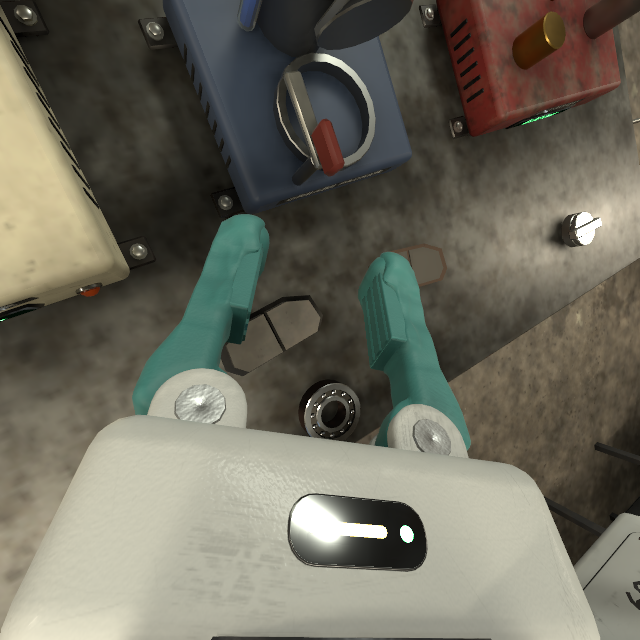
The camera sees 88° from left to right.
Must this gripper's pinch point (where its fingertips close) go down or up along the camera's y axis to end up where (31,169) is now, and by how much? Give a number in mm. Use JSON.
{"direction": "up", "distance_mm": 70}

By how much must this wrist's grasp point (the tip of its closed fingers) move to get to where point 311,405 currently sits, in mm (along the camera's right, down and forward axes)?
(-8, 116, 247)

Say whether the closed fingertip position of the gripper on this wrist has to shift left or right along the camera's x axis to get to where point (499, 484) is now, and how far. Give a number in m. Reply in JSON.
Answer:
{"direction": "right", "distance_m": 0.030}

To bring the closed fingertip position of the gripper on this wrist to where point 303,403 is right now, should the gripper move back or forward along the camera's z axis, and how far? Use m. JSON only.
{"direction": "forward", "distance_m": 0.254}

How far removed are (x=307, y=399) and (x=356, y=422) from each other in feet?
0.226

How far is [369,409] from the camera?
424mm

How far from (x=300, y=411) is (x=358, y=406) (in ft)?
0.228

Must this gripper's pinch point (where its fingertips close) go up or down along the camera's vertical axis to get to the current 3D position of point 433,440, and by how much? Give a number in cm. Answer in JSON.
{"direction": "down", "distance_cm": 4.8}

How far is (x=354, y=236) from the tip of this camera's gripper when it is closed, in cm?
29.7

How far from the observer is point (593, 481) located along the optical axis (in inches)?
86.43

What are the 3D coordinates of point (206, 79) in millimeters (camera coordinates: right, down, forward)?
(-98, -207, 285)

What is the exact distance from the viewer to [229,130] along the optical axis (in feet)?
0.962

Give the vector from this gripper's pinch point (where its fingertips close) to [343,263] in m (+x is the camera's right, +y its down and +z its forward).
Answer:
(0.029, -0.047, 0.278)

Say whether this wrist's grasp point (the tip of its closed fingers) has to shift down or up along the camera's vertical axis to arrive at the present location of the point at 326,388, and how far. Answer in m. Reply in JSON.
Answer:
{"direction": "down", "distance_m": 0.099}

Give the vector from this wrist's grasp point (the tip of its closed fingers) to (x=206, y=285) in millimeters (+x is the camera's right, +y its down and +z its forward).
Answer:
(-29, 12, -33)

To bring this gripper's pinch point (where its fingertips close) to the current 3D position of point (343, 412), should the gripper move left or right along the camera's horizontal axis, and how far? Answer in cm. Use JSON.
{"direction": "right", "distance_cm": 2.9}

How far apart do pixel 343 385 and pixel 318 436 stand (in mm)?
63

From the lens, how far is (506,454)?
6.040 feet

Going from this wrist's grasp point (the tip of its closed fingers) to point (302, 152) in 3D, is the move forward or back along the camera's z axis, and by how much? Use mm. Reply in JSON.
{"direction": "forward", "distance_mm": 185}

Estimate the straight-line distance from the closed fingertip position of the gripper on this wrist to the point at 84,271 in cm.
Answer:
17.9
